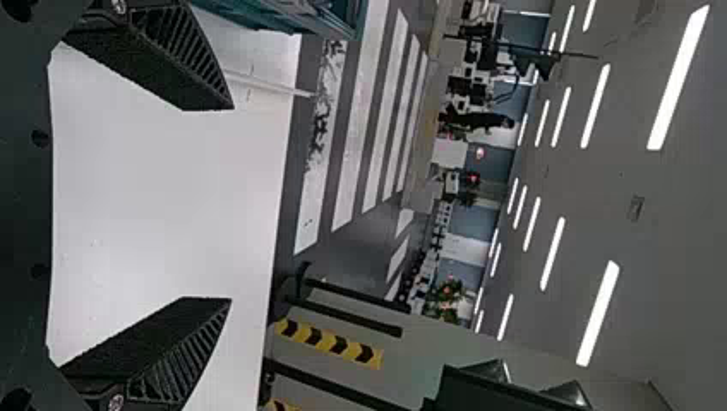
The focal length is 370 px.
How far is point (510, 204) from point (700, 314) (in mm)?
10171

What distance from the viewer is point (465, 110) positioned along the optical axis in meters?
8.952

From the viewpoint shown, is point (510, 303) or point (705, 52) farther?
point (510, 303)

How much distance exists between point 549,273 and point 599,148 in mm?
2144

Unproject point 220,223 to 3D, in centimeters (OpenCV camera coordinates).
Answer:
(-21.6, 3.0, 55.9)

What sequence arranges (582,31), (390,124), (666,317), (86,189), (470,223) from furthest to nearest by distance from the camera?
(470,223) > (582,31) > (390,124) > (666,317) > (86,189)

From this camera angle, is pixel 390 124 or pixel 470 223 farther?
pixel 470 223

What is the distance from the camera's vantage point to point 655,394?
2569 mm

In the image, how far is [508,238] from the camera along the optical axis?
1095.5 centimetres

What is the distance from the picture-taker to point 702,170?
2701 mm

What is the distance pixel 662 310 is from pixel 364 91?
295.5 cm

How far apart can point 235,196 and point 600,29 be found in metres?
7.698

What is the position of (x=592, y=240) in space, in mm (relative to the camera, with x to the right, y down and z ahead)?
(2790, 451, 4508)

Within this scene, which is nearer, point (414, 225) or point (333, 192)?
point (333, 192)

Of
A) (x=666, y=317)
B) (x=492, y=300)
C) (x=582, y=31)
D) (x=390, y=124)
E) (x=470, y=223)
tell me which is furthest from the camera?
(x=470, y=223)

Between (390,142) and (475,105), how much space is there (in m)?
5.425

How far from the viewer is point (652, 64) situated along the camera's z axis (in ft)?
13.050

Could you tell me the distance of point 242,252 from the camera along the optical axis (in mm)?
633

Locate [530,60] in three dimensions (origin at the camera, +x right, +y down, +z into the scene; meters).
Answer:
(2.599, -2.233, 5.755)

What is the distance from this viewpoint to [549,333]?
526.6cm

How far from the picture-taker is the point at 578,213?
17.329 feet

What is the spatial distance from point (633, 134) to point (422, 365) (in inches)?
138.70

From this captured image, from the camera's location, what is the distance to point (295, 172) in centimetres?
245.5
